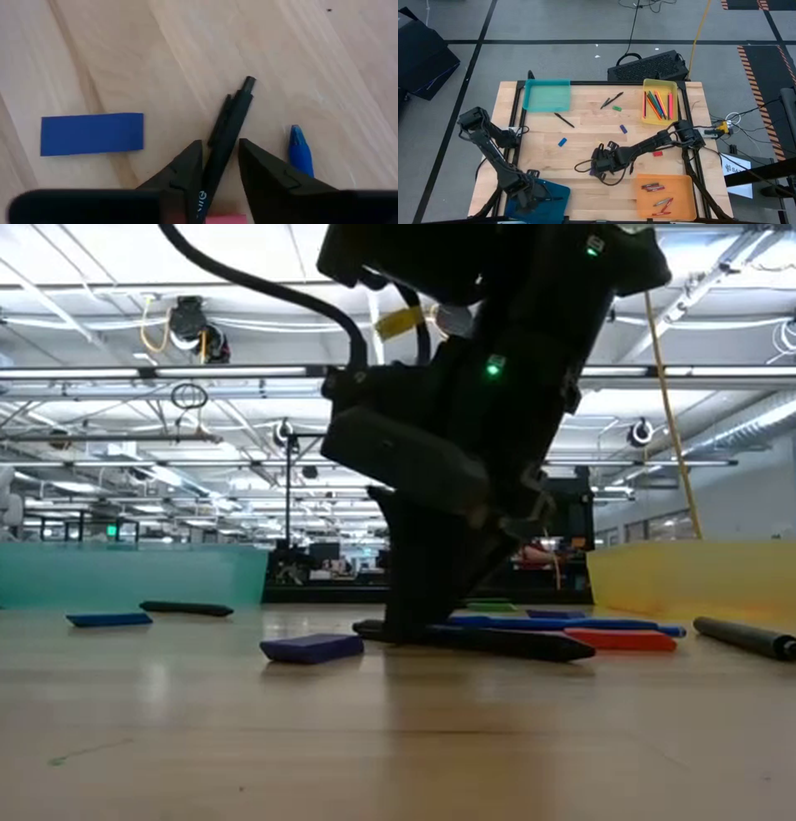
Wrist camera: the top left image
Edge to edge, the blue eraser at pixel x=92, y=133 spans two centimetres.
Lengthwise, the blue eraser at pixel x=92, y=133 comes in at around five centimetres.
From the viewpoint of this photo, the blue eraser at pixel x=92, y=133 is nine centimetres away.
